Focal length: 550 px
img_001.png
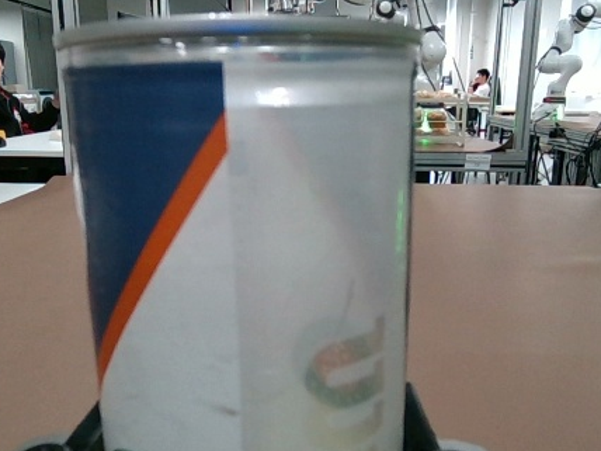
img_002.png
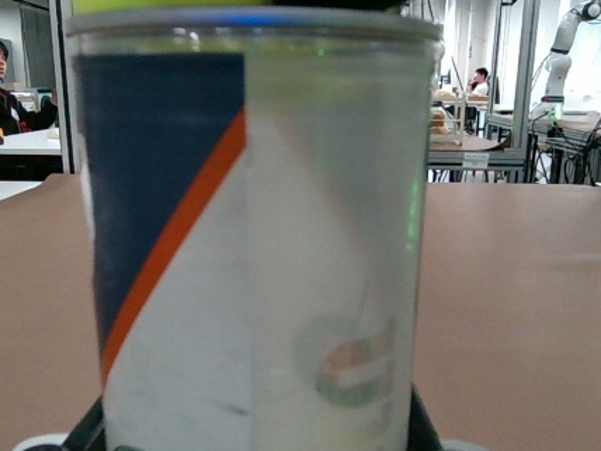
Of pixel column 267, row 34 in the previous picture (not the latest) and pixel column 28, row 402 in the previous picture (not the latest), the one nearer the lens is pixel column 267, row 34 in the previous picture (not the latest).
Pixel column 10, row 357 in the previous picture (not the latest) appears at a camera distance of 409 mm.
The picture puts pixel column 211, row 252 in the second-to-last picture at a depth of 87 mm.
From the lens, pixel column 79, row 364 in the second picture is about 399 mm away.
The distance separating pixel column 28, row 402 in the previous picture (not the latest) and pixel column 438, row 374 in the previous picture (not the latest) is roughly 279 mm.
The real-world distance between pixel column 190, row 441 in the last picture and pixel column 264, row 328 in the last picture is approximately 26 mm.
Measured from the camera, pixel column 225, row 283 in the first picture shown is 88 mm away.
